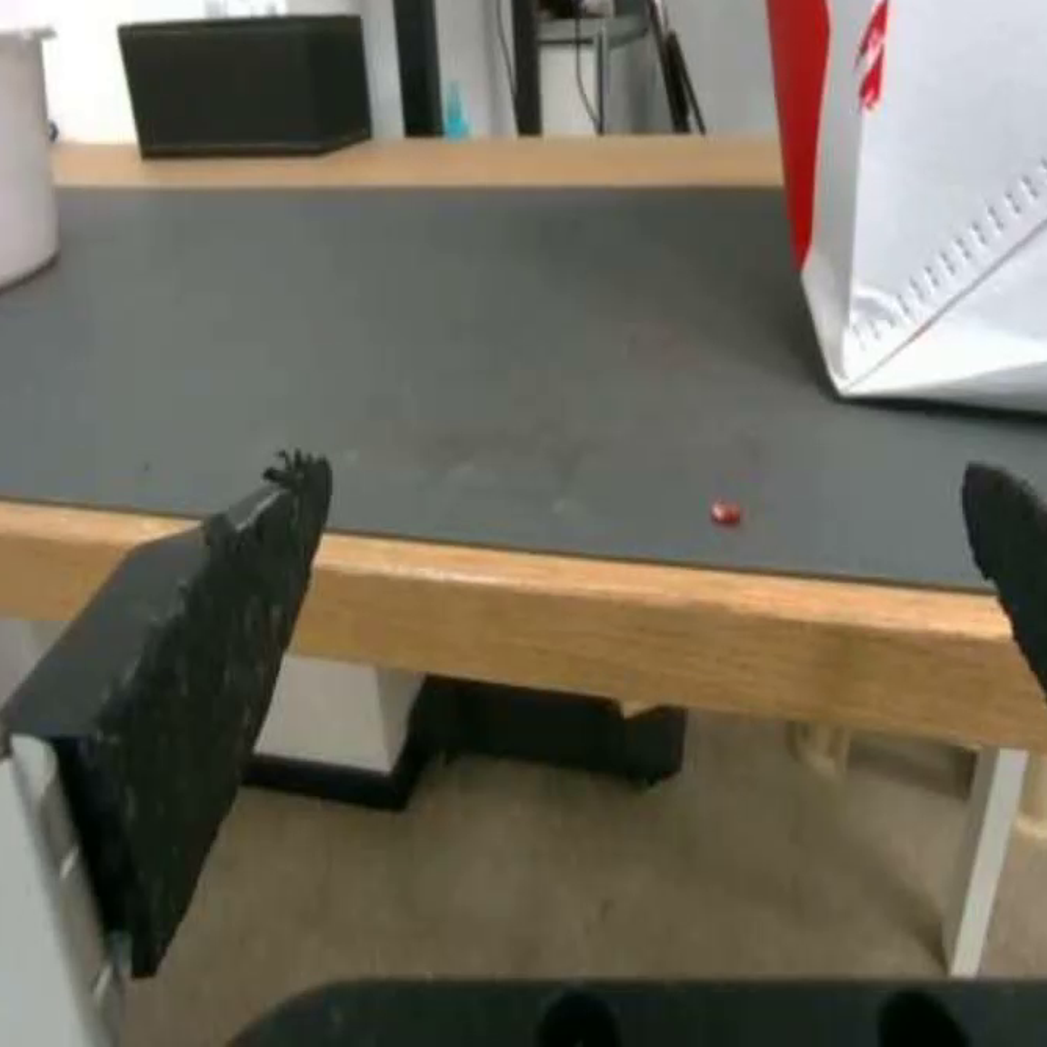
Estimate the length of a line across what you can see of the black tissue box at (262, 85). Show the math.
True size ≈ 22.9 cm
Edge pixels: (130, 93), (366, 80)
Size in the image = sqrt((366 - 130)^2 + (93 - 80)^2) = 236 px
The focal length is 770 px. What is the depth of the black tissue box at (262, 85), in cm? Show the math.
Depth = focal length * true size / size in the image = 770 * 22.9 / 236 = 74.7 cm
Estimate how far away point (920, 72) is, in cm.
23.0
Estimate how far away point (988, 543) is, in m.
0.121
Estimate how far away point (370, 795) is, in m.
1.173
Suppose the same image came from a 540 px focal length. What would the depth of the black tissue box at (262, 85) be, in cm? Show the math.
Depth = focal length * true size / size in the image = 540 * 22.9 / 236 = 52.4 cm
